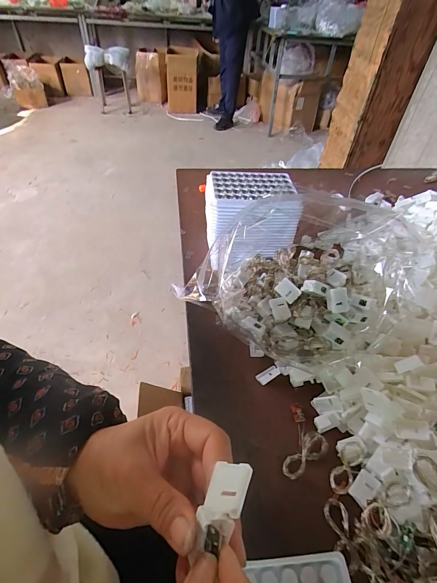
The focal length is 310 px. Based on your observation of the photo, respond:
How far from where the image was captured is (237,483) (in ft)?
0.527

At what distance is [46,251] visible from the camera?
5.213ft

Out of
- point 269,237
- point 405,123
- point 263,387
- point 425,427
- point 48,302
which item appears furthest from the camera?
point 48,302

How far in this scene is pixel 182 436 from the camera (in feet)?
0.680

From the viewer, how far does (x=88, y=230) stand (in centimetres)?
171.8

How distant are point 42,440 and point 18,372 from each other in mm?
93

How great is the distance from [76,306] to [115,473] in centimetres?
133.4

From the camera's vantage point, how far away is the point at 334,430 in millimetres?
339

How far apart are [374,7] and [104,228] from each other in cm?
150.8

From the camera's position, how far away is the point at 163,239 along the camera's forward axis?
172.2 cm

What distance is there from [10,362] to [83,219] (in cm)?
163.7

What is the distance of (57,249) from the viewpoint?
1591 mm

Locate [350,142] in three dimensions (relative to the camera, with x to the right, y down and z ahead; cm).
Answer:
(54.5, -61.5, 128.2)

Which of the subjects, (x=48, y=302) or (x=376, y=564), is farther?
(x=48, y=302)

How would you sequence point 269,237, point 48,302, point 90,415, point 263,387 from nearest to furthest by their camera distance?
point 90,415 < point 263,387 < point 269,237 < point 48,302

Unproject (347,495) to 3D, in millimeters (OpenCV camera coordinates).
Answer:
(121, 191, 291)

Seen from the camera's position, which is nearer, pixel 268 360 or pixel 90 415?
pixel 90 415

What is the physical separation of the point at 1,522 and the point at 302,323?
29.7 centimetres

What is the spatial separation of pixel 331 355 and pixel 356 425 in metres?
0.077

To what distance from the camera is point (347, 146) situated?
1.308m

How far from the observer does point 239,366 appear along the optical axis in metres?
0.390

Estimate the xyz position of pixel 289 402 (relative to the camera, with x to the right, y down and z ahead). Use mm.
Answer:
(81, 128, 357)

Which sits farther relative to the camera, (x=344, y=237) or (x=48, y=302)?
(x=48, y=302)
